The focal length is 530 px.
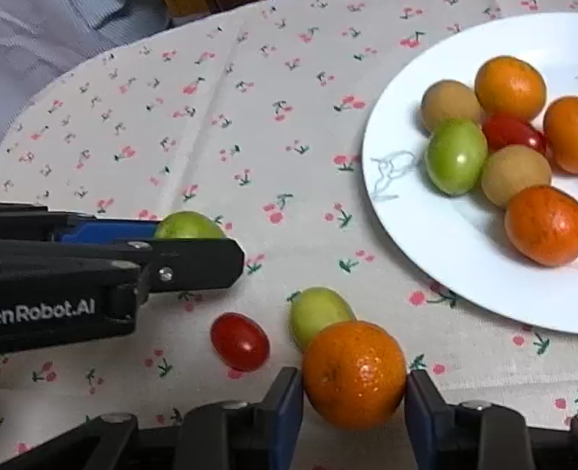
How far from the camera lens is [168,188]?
299 millimetres

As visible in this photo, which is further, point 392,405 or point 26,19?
point 26,19

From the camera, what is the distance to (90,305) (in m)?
0.126

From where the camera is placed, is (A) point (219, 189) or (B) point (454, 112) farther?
(A) point (219, 189)

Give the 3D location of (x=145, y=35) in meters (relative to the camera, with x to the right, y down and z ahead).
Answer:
(-0.199, -0.269, 0.674)

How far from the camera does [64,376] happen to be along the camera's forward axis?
24.2 cm

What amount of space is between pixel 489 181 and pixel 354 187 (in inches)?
2.73

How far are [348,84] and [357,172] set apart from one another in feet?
0.242

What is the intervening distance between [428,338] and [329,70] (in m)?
0.192

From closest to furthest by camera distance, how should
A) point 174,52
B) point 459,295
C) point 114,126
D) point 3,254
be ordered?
point 3,254 < point 459,295 < point 114,126 < point 174,52

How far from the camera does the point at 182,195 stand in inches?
11.43

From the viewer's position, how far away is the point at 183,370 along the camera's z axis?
0.220m

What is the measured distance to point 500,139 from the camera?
0.701 feet

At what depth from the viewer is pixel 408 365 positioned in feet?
0.607

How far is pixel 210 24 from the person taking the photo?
415 mm

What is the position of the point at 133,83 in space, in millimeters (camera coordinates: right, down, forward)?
(-126, -120, 403)

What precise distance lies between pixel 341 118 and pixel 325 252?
8.9cm

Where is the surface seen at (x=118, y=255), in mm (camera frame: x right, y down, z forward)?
(-47, 5, 144)

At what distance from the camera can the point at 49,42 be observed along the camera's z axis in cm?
61.5

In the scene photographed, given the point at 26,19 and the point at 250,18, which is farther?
the point at 26,19

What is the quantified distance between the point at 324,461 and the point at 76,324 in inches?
3.91

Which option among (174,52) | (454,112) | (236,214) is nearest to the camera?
(454,112)

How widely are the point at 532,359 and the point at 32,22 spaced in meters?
0.671
